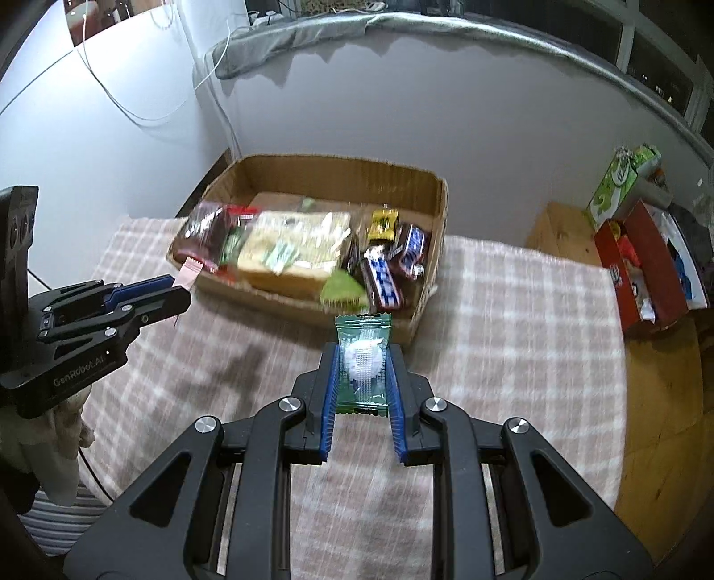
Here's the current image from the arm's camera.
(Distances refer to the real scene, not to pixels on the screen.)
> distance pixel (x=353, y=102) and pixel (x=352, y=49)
My estimate is 14.0 cm.
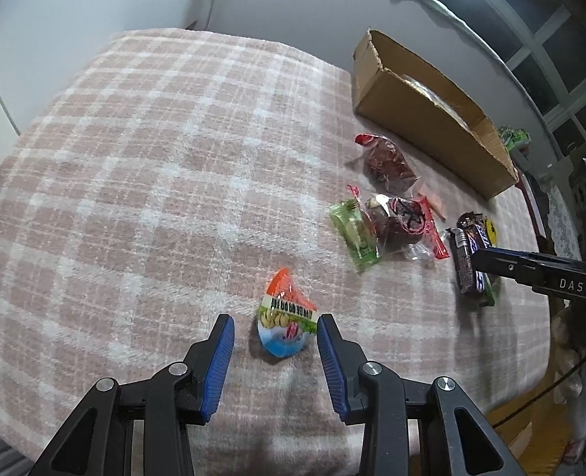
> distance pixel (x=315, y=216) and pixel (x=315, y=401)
My estimate is 11.9 cm.
